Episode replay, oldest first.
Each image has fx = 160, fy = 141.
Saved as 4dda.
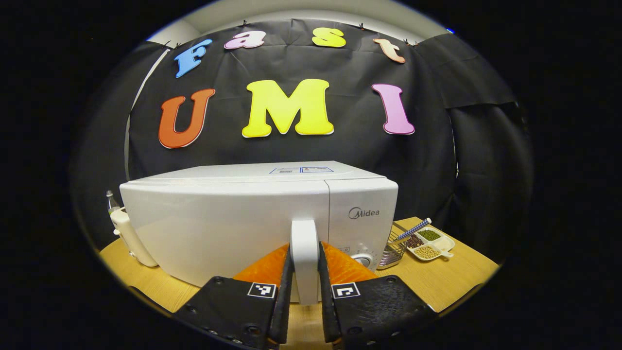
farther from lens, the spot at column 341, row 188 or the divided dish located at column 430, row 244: the divided dish located at column 430, row 244
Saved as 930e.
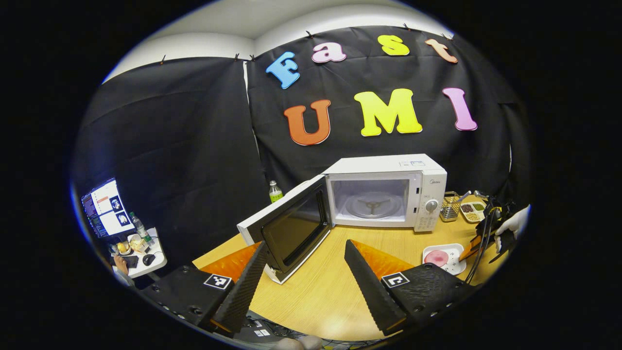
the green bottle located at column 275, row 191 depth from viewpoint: 26 inches
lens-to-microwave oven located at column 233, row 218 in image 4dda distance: 5 inches
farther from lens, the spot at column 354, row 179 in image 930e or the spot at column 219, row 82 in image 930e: the spot at column 219, row 82 in image 930e
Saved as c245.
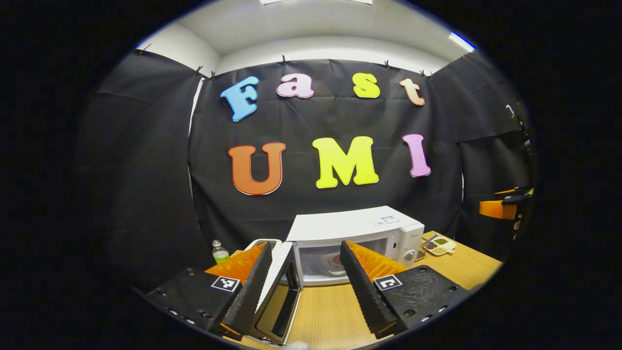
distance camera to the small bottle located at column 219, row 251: 15 inches
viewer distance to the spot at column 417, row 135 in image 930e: 25 inches
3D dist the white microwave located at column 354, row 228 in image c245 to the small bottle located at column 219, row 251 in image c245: 17 inches
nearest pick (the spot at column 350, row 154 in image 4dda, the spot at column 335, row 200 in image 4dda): the spot at column 335, row 200 in image 4dda
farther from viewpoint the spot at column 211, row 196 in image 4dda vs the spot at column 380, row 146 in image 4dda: the spot at column 380, row 146 in image 4dda
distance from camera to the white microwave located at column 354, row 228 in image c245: 16 inches
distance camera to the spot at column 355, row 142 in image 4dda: 22 inches
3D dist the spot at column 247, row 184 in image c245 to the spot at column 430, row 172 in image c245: 41 inches
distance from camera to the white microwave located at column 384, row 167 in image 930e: 18 inches
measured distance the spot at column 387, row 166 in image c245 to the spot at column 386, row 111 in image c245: 15 inches
